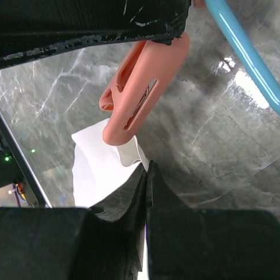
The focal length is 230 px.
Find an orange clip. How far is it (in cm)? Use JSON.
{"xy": [140, 93], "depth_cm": 8.6}
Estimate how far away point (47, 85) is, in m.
0.236
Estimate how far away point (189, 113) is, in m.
0.122
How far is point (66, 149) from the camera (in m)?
0.249
